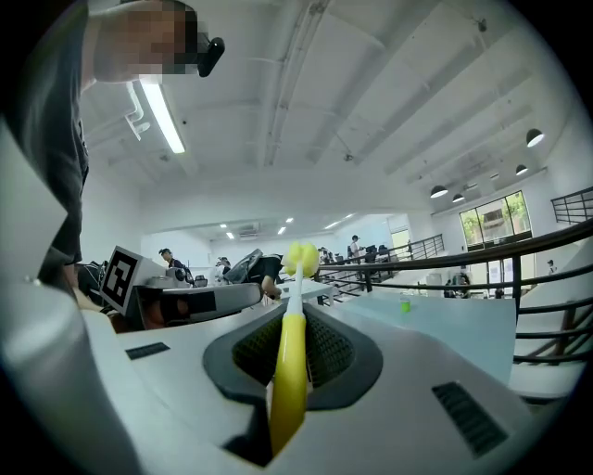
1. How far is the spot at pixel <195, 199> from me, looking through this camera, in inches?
About 98.9 in.
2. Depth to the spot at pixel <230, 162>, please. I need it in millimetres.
About 2740 mm.
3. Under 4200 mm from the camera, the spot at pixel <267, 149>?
Yes.
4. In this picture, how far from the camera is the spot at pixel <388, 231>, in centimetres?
About 499.6 cm.
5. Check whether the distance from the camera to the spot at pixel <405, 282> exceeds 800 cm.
No.
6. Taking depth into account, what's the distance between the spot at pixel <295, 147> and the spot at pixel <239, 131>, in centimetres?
About 124.4 cm.
